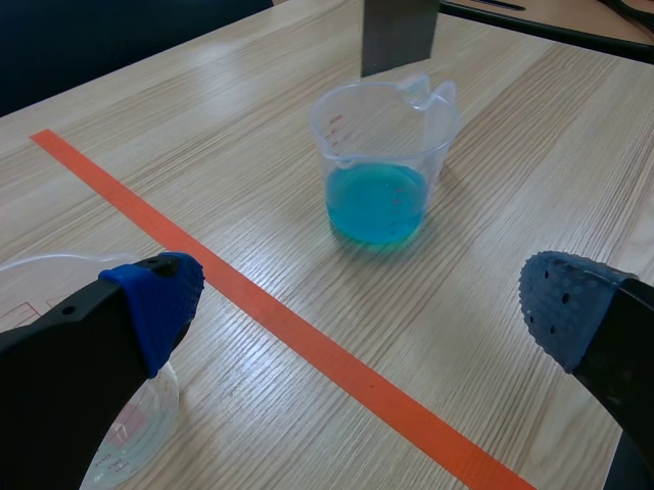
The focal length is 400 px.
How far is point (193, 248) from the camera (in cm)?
29.6
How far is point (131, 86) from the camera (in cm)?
46.3
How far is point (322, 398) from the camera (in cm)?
22.2
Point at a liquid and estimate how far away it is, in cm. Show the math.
Location: (375, 199)
Edges: (327, 203), (425, 203)
Span in pixels = 425 − 327 = 98 px
True span ≈ 6.7 cm
Depth = focal length × true span ÷ span in pixels = 400 × 6.7 ÷ 98 = 27.3 cm
